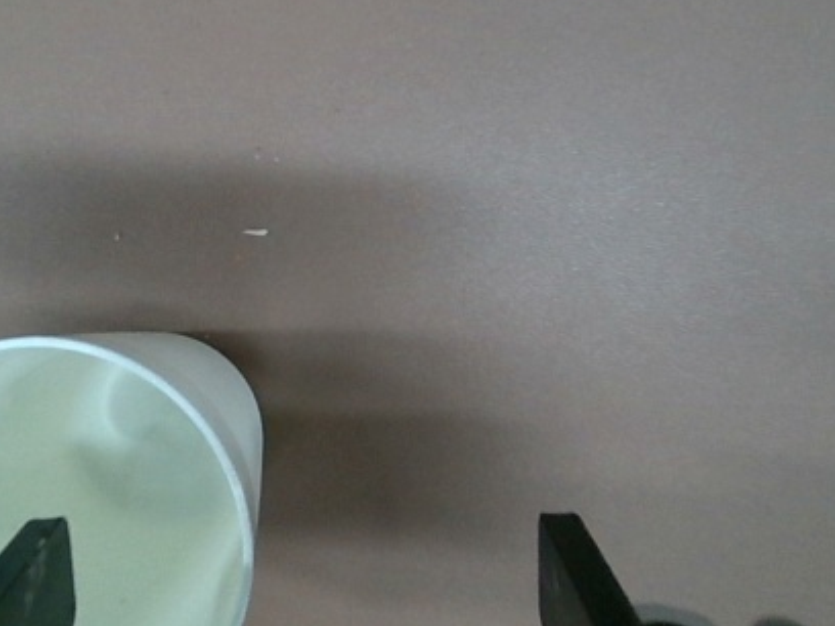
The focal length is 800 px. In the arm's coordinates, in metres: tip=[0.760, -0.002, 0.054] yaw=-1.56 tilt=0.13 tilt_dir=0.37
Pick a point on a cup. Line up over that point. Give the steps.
Cup: at (127, 434)
Spot straight below the gripper: (325, 454)
Gap right in the picture ≈ -0.056 m
Gap up in the picture ≈ 0.006 m
Picture right, in the arm's axes = (cos(yaw), sin(yaw)) = (cos(-1.56), sin(-1.56)) = (0.011, -1.000)
Picture up, in the arm's axes = (-sin(yaw), cos(yaw)) = (1.000, 0.011)
Move = gap right * picture right + gap up * picture up = -0.056 * (0.011, -1.000) + 0.006 * (1.000, 0.011) = (0.005, 0.056) m
Target = tip + move = (0.760, -0.002) + (0.005, 0.056) = (0.765, 0.054) m
Length of the move = sqrt(0.005^2 + 0.056^2) = 0.056 m
Lined up already (within 0.02 m)? 0.056 >= 0.02, so no
